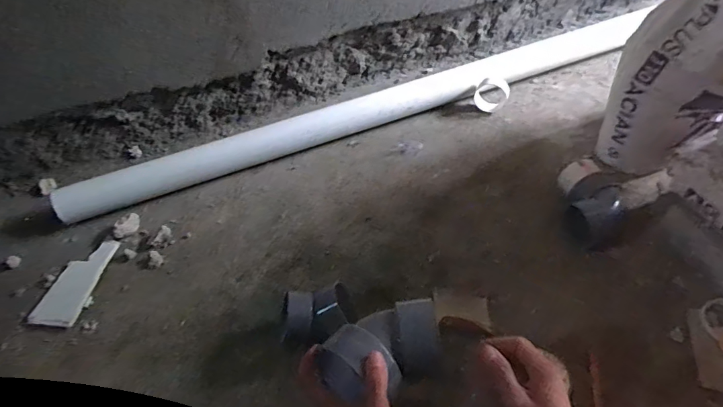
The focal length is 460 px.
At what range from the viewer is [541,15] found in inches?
64.36

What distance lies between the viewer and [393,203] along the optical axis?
1134mm

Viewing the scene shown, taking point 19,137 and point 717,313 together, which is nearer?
point 717,313

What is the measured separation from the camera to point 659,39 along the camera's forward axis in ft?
3.135

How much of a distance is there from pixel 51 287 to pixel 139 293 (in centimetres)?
22.3

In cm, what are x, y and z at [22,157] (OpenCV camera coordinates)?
(-96.4, -13.1, 130.0)

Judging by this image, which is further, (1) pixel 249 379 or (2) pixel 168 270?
(2) pixel 168 270

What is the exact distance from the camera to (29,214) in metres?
1.174

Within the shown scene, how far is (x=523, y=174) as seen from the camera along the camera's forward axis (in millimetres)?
1124

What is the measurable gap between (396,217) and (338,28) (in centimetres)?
61.7

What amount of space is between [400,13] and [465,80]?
0.939 feet

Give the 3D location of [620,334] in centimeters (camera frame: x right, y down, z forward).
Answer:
(48.9, 24.7, 86.3)

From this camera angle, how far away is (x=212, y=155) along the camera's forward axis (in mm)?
1207

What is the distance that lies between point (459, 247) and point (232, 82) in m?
0.827

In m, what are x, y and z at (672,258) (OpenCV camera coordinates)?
(0.659, 0.116, 0.970)

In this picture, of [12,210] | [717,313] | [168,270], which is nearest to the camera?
[717,313]

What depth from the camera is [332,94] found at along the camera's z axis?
1.501 m

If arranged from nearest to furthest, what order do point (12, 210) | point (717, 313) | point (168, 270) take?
point (717, 313) < point (168, 270) < point (12, 210)

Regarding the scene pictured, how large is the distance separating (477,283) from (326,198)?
439 millimetres

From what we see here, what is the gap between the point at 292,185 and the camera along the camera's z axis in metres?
1.220

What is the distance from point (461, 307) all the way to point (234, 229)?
1.872 ft

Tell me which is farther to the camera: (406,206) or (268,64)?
(268,64)

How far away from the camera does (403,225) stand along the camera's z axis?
1.083 meters
